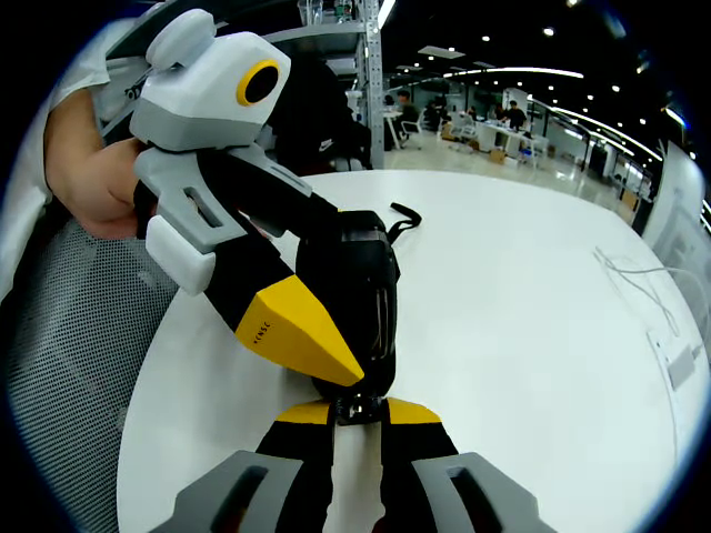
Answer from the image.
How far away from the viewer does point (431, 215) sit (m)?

Maybe 0.270 m.

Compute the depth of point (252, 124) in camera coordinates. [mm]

93 mm or so.

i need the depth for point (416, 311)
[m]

0.170 m, roughly.

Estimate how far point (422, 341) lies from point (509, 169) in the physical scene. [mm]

Just about 3867 mm.

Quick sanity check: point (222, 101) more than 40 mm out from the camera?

yes

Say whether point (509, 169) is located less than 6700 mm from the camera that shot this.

yes

